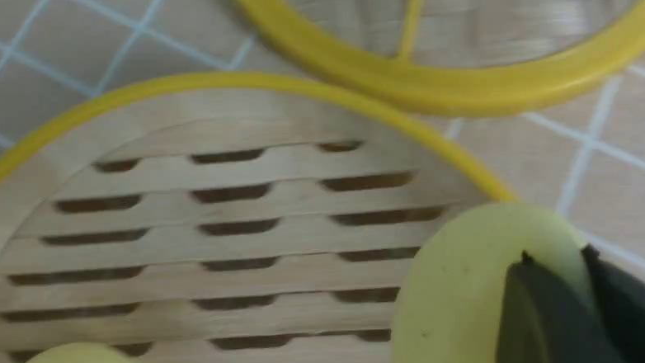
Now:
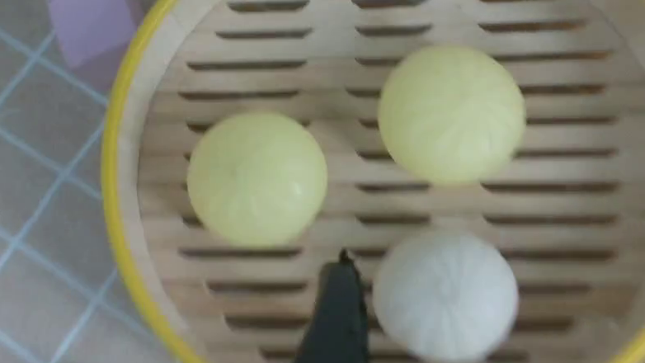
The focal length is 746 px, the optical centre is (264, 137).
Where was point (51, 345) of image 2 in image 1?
out of view
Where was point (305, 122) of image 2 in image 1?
[141, 347]
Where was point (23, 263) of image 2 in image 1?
out of view
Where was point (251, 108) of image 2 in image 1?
[78, 327]
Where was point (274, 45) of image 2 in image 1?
[103, 251]
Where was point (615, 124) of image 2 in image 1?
hidden
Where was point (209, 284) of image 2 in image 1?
out of view
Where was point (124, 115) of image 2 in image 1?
out of view
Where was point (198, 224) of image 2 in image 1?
out of view
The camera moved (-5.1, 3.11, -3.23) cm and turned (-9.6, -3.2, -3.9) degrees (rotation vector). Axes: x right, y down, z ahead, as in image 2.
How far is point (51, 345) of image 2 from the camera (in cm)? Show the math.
In image 1: out of view, so can't triangulate
Depth by eye ~ 35.7 cm
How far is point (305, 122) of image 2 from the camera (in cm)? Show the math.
In image 1: (141, 347)
Lens distortion: small
Corrected for the turn = (141, 347) rotated by (9.6, 3.2, 3.9) degrees = (177, 209)
Parallax in x = 177 - 305 = -128 px
Pixels from centre = 177 - 264 = -87 px
Depth = (focal length * move right - pixels from centre * move ahead) / parallax = (746 * (-5.1) - (-87) * (-3.23)) / (-128) = (-3804.6 - 281.01) / (-128) = -4085.61 / (-128) = 31.9 cm
